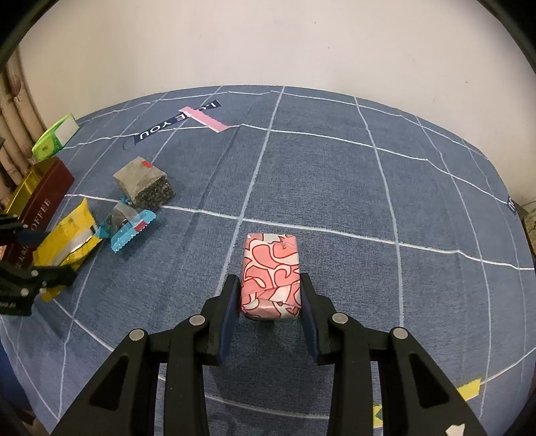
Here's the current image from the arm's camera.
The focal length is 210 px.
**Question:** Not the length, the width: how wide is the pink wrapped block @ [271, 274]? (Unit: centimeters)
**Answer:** approximately 3.1 cm

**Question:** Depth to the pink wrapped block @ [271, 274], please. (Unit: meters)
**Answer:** approximately 0.107 m

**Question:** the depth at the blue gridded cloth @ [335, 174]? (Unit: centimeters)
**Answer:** approximately 17.8 cm

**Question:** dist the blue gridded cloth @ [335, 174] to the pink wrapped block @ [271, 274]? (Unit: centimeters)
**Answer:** approximately 11.8 cm

